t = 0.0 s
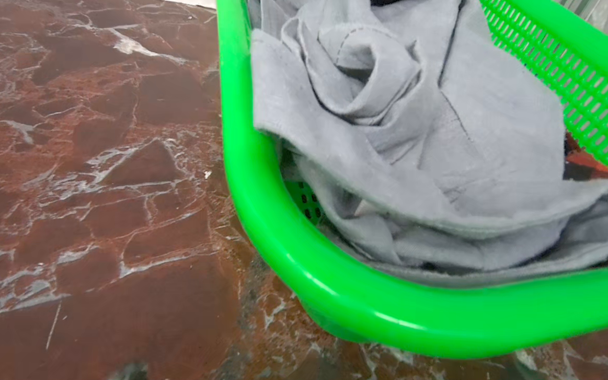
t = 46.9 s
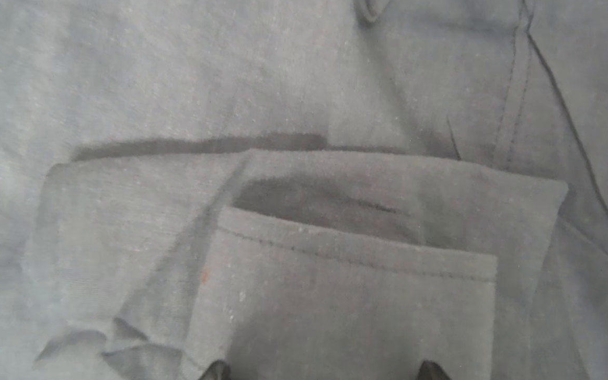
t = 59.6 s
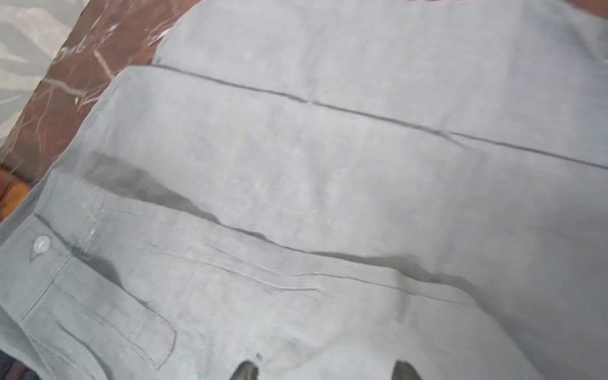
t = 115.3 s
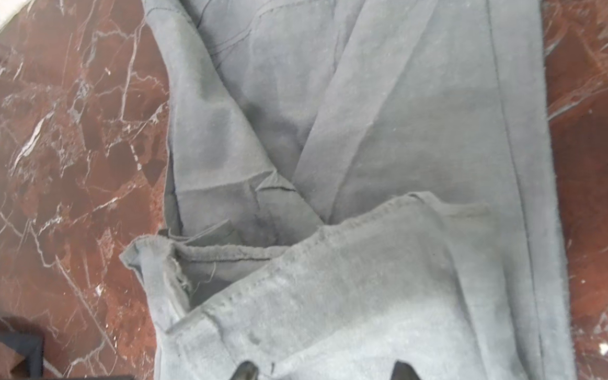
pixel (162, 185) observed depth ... 30.8 cm
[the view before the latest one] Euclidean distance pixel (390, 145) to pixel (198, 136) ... 15.8 cm
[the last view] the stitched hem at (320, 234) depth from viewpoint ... 13.7 cm
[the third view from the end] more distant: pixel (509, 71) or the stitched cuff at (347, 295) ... Pixel (509, 71)
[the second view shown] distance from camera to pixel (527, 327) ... 11.6 cm
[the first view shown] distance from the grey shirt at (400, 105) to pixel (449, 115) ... 6.4 cm
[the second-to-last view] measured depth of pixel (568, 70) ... 18.0 cm
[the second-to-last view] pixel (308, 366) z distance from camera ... 18.9 cm
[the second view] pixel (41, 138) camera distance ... 12.8 cm
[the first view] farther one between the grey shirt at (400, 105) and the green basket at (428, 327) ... The grey shirt
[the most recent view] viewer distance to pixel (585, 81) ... 15.2 cm
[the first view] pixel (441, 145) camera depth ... 18.2 cm
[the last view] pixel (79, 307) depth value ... 36.6 cm
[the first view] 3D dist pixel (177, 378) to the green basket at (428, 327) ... 12.1 cm
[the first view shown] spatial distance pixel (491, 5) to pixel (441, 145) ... 22.3 cm
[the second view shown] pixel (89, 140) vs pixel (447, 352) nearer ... Pixel (447, 352)
